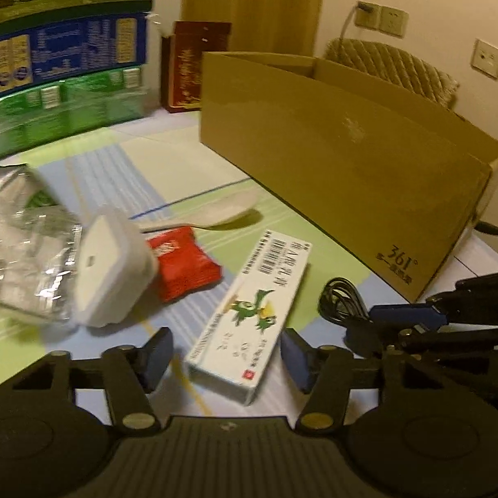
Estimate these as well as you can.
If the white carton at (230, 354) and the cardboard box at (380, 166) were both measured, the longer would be the cardboard box.
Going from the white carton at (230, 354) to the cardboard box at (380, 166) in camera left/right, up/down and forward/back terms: 10.7 centimeters right, 11.4 centimeters up and 4.4 centimeters forward.
